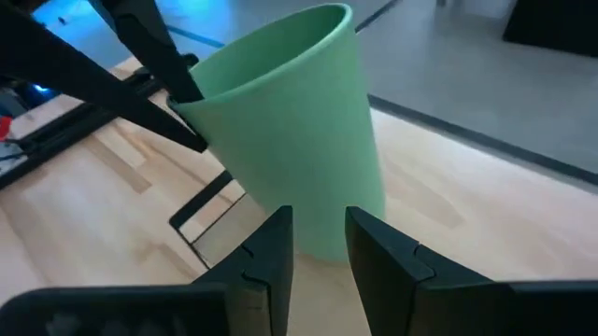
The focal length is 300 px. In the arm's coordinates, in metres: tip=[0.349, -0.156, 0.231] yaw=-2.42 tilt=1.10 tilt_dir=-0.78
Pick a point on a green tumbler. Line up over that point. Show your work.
Green tumbler: pixel (281, 118)
Spot straight below the gripper: (335, 306)
Gap right in the picture ≈ -0.013 m
Gap up in the picture ≈ 0.023 m
Picture right, in the arm's axes = (cos(yaw), sin(yaw)) = (cos(-2.42), sin(-2.42)) = (-0.751, -0.661)
Picture up, in the arm's axes = (-sin(yaw), cos(yaw)) = (0.661, -0.751)
Move = gap right × picture right + gap up × picture up = -0.013 × (-0.751, -0.661) + 0.023 × (0.661, -0.751) = (0.025, -0.009) m
Goal = tip + move = (0.349, -0.156) + (0.025, -0.009) = (0.374, -0.165) m
Length of the move = √(0.025² + (-0.009)²) = 0.027 m
Already lined up (within 0.02 m)? 0.027 ≥ 0.02, so no
